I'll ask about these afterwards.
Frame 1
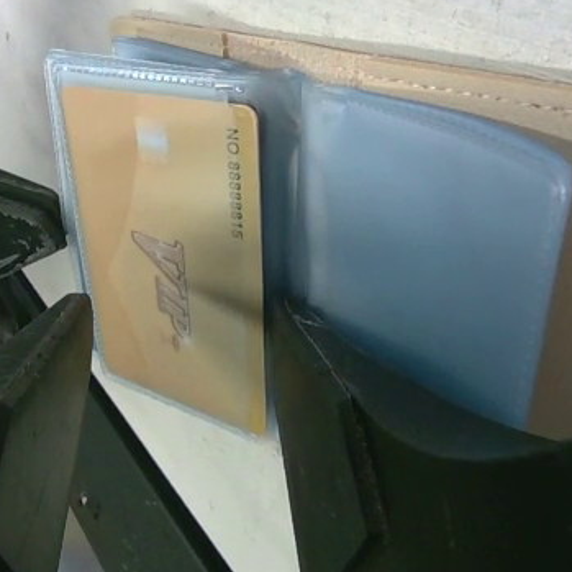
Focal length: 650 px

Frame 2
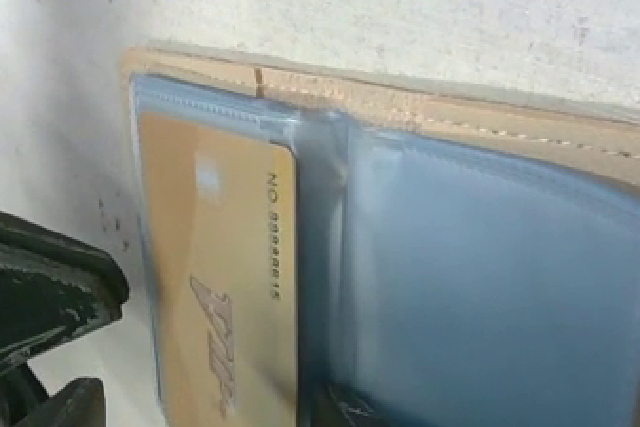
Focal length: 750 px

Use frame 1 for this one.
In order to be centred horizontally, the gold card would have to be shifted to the right.
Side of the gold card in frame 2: left.
